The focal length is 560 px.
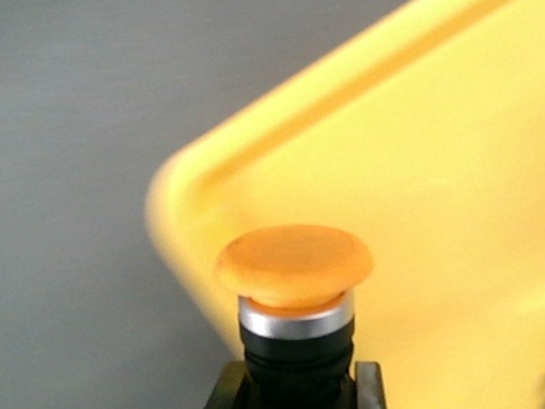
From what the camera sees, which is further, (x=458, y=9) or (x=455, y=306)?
(x=455, y=306)

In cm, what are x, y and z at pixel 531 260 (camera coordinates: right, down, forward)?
(13.4, 2.9, 27.6)

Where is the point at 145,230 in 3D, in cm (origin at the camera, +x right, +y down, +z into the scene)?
(-6.7, 1.4, 30.5)

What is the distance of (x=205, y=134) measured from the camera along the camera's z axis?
0.933 feet

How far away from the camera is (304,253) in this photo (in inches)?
5.49

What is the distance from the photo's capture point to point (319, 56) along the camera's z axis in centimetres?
26.5

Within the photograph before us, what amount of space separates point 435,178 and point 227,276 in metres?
0.167

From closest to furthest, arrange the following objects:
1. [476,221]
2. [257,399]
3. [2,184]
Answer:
[257,399] → [476,221] → [2,184]

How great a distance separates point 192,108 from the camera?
0.282 metres

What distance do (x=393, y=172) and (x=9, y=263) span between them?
0.714 feet

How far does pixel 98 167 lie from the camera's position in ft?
0.978

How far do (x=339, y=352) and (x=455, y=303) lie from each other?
0.568 ft

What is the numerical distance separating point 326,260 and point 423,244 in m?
0.161

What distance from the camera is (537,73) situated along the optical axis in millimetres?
250

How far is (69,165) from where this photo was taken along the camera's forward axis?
0.300m

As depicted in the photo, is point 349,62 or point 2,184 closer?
point 349,62

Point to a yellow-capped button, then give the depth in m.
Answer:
(293, 270), 0.130 m

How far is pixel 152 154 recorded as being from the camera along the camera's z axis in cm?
29.2
